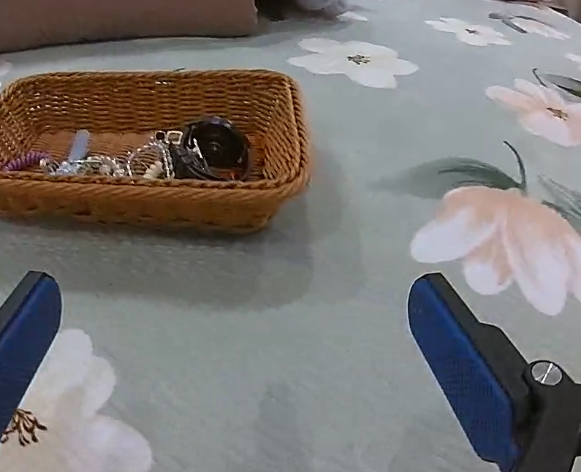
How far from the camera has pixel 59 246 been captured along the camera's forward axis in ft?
1.01

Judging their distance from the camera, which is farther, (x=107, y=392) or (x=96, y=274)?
(x=96, y=274)

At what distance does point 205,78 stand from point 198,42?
12.10 inches

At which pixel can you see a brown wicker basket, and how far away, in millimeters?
(285,113), 368 millimeters

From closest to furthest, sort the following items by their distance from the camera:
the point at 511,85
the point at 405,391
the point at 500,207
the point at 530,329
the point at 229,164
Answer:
the point at 405,391 → the point at 530,329 → the point at 229,164 → the point at 500,207 → the point at 511,85

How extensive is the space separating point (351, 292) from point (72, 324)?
0.18 meters

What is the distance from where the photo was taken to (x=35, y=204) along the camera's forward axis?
301 millimetres

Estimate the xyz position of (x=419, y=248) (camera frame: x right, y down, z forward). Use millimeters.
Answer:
(99, 12, 339)

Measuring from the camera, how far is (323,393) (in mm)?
246

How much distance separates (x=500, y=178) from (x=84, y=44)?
658 millimetres

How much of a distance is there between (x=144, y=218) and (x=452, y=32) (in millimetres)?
784

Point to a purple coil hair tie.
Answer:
(20, 164)

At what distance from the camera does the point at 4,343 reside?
0.261 feet

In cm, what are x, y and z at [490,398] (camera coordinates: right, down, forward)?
(4.0, 3.4, 8.0)

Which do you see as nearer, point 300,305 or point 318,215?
point 300,305

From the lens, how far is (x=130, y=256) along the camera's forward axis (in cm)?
30.9

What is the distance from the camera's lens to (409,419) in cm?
23.6

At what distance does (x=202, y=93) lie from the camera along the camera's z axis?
410 millimetres

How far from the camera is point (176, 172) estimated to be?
1.064ft
